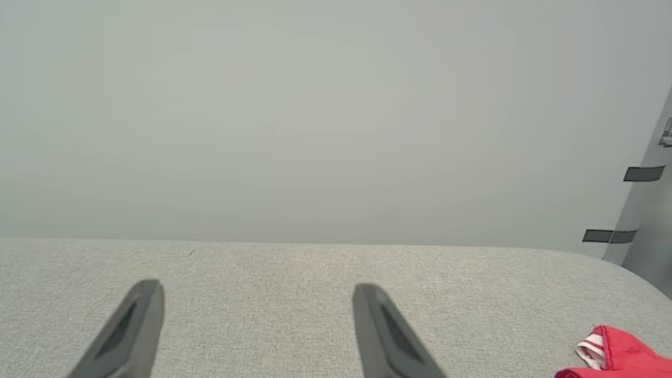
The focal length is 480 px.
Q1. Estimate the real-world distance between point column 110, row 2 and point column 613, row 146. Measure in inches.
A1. 26.3

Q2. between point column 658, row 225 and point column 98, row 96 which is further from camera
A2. point column 658, row 225

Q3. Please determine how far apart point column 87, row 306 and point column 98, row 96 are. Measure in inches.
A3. 15.1

